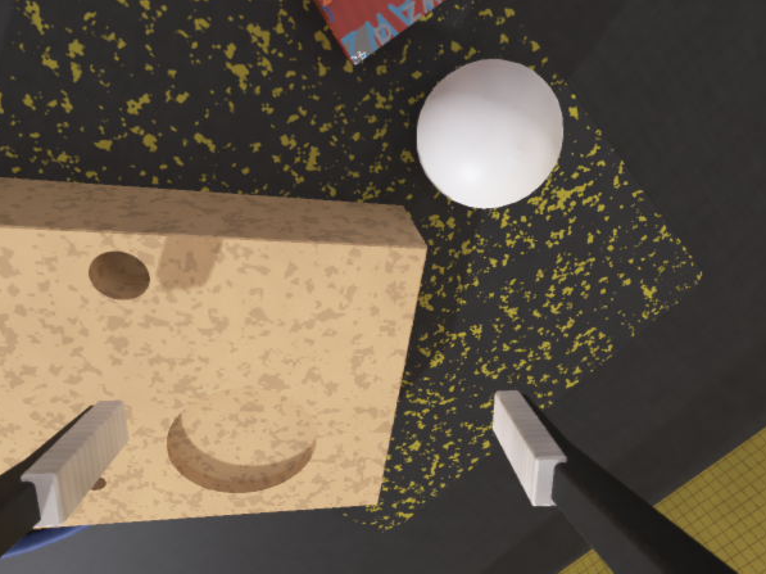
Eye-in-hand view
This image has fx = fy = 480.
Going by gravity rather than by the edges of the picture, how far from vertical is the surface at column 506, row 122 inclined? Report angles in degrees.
67
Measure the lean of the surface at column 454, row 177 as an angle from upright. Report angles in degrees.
40
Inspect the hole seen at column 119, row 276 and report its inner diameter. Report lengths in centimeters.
1.5
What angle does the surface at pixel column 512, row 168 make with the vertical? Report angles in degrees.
80
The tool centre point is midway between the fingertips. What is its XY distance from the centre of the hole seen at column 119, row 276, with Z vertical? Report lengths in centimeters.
5.9
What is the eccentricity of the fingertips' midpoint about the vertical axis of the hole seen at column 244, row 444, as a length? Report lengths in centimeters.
4.3
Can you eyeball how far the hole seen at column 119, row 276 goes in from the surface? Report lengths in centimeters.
1.5
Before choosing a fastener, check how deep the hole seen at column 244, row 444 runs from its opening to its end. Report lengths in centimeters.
0.5
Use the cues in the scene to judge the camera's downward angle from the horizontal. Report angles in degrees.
58
